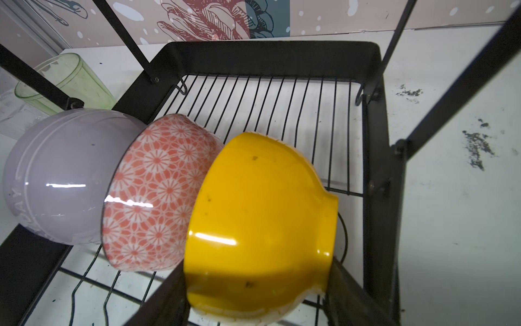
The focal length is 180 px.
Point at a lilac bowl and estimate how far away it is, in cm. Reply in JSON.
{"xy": [64, 157], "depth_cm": 12.0}
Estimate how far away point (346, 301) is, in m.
0.07
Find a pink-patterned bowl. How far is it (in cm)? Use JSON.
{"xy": [165, 163], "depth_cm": 10.5}
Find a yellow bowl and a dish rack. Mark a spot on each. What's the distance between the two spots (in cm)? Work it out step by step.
Yellow bowl: pixel (263, 225), depth ≈ 7.4 cm
Dish rack: pixel (286, 90), depth ≈ 26.6 cm
Gap in the image plane ≈ 12.6 cm
Depth gap = 26.6 − 7.4 = 19.2 cm
Distance = √(gap in the image plane² + depth gap²) = √(12.6² + 19.2²) = 23.0 cm
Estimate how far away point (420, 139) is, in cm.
9.1
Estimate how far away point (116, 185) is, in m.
0.10
